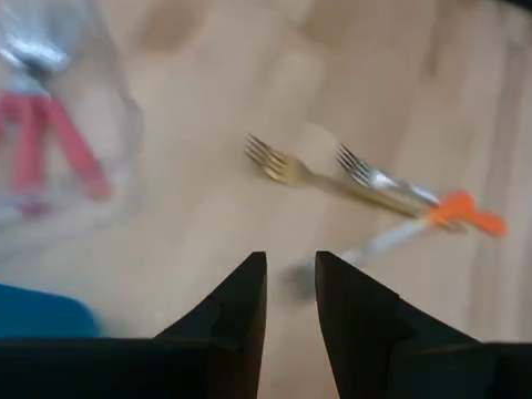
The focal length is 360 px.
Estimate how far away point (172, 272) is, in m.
0.275
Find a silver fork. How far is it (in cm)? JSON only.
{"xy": [369, 176], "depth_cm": 33.2}
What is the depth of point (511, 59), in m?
0.426
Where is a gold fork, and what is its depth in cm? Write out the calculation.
Position in the image: (286, 170)
Edges: (245, 150), (406, 215)
Span in pixels = √((406 − 245)² + (215 − 150)²) = 174 px
Physical span ≈ 15.8 cm
Distance from the camera = focal length × physical span / span in pixels = 360 × 15.8 / 174 = 32.7 cm
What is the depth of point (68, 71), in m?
0.322
